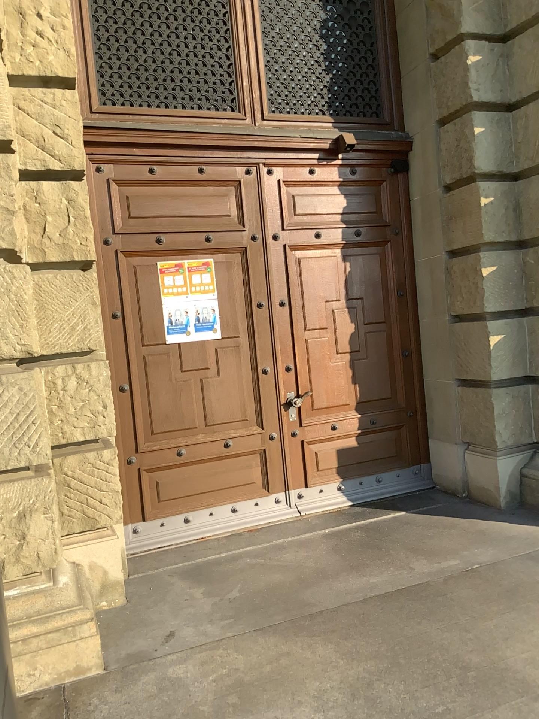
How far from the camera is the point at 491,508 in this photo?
452 centimetres

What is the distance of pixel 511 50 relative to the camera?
4.34m

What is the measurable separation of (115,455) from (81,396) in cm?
42

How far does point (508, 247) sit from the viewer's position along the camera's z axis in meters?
4.43

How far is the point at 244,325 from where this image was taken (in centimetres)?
463

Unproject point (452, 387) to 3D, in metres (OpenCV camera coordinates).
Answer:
(1.48, 0.29, 4.82)

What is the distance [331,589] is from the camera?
3373 mm

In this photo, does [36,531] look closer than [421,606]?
Yes

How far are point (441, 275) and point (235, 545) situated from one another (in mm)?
2637

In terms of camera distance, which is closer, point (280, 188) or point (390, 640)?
point (390, 640)

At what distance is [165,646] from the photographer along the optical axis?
9.57 ft

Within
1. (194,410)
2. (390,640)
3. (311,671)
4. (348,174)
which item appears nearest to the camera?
(311,671)

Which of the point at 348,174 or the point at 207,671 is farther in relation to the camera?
the point at 348,174

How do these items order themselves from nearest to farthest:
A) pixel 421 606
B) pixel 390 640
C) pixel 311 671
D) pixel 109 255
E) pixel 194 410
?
pixel 311 671, pixel 390 640, pixel 421 606, pixel 109 255, pixel 194 410

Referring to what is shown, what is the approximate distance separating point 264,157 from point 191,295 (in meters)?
1.21

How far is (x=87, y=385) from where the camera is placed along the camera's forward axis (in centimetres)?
340

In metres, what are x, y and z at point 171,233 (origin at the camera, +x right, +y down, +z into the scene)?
(-0.71, -0.87, 4.38)

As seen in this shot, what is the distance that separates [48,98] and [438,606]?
3.38 meters

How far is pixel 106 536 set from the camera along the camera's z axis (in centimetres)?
343

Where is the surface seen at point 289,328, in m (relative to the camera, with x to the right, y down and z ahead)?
(0.17, -0.18, 4.72)

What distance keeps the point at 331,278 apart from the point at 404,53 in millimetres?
1992

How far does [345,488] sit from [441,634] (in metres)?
2.10

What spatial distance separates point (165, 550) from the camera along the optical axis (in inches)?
159
